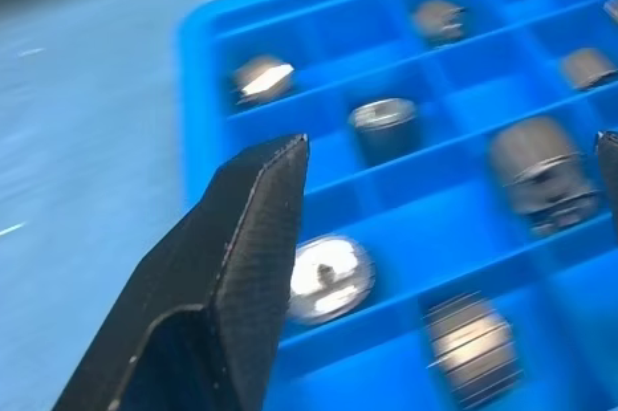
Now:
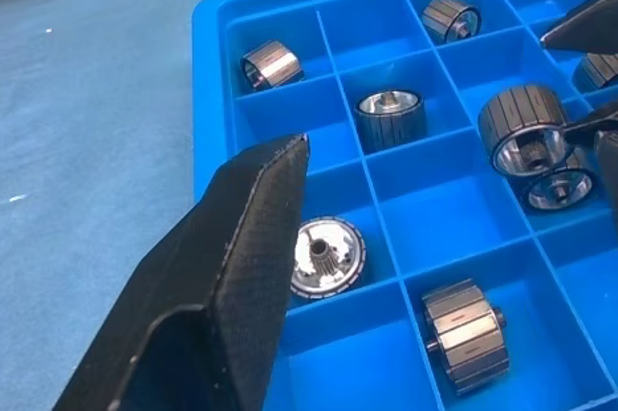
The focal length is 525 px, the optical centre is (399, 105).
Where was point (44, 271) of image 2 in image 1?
[43, 304]
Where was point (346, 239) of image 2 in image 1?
[352, 254]
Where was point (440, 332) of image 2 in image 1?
[449, 349]
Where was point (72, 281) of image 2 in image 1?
[72, 313]
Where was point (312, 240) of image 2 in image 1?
[313, 261]
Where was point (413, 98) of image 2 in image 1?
[409, 106]
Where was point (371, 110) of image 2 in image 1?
[368, 121]
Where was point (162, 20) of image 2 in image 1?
[147, 35]
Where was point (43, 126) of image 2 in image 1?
[32, 152]
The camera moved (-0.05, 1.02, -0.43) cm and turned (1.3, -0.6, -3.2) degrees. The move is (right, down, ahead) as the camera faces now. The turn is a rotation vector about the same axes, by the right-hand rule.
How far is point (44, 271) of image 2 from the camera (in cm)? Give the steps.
Match in image 1: (43, 304)
Lens distortion: too large to triangulate
Depth: about 24.2 cm
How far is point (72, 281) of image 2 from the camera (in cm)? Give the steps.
Match in image 1: (72, 313)
Lens distortion: too large to triangulate
Depth: about 23.7 cm
